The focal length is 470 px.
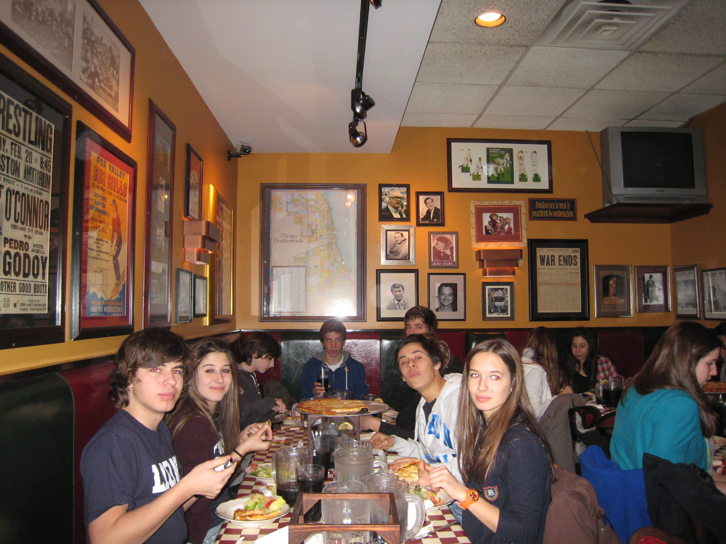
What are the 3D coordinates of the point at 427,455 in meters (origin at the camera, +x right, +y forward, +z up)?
(0.29, 2.18, -0.84)

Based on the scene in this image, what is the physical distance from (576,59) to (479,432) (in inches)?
138

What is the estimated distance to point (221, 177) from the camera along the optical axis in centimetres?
450

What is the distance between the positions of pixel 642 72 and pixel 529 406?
389 centimetres

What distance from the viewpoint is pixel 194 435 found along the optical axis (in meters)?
1.82

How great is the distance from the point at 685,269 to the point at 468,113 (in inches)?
116

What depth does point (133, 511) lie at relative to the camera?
1317mm

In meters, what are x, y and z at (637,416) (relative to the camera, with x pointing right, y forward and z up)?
(1.20, 2.07, -0.63)

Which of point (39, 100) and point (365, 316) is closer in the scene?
point (39, 100)

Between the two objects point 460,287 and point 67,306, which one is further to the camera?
point 460,287

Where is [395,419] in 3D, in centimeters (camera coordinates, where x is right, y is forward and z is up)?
(21, 298, -93)

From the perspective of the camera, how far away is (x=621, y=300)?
540 cm

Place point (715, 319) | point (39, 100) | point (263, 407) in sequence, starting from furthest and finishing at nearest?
point (715, 319)
point (263, 407)
point (39, 100)

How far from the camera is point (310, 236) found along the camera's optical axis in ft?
16.9

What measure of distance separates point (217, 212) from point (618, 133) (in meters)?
4.26

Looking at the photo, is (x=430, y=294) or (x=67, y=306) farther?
(x=430, y=294)

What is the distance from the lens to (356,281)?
514 centimetres

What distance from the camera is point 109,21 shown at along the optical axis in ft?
7.37

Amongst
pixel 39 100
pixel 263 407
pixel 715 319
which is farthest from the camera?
pixel 715 319

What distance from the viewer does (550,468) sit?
1481 mm

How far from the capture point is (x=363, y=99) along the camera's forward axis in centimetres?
332

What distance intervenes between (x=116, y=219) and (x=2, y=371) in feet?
3.23

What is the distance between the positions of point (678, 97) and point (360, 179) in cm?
328
